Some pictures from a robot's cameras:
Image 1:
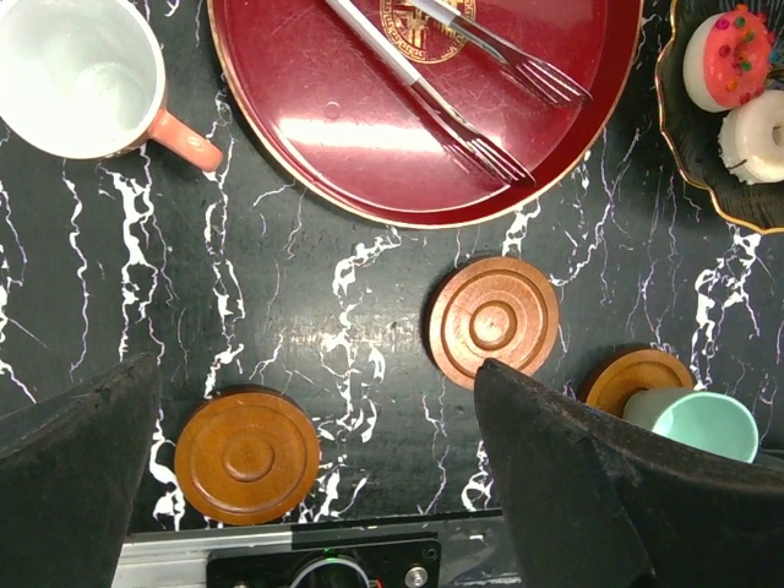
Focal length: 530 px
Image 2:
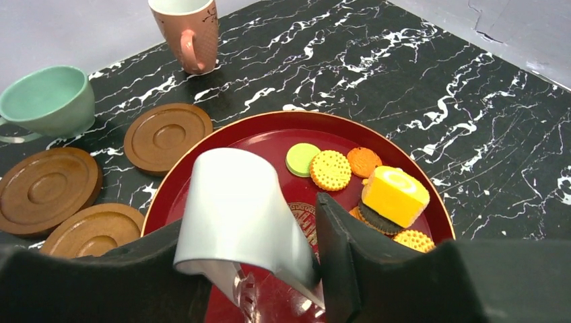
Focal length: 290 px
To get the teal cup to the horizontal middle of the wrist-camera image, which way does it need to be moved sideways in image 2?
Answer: right
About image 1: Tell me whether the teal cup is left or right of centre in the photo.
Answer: right
